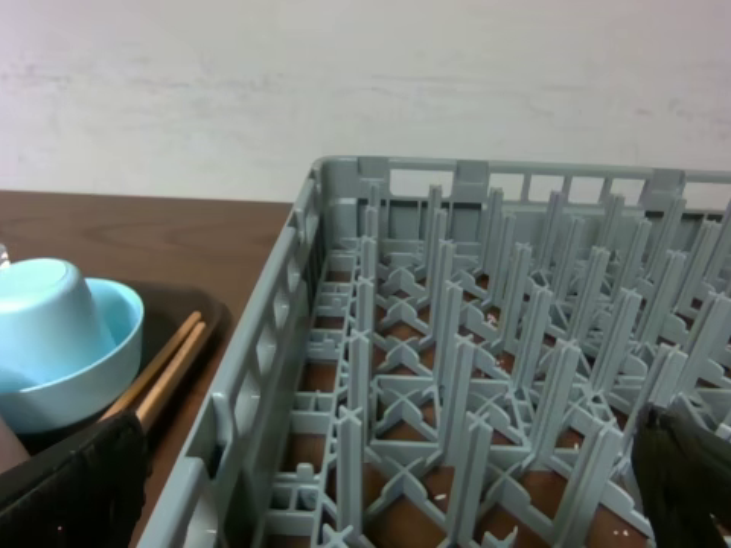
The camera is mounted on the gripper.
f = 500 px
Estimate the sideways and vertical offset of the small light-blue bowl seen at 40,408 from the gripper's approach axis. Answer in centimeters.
The gripper should go 19.5 cm to the left and 11.7 cm down.
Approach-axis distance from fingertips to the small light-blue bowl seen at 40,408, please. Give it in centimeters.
Approximately 15.0 cm.
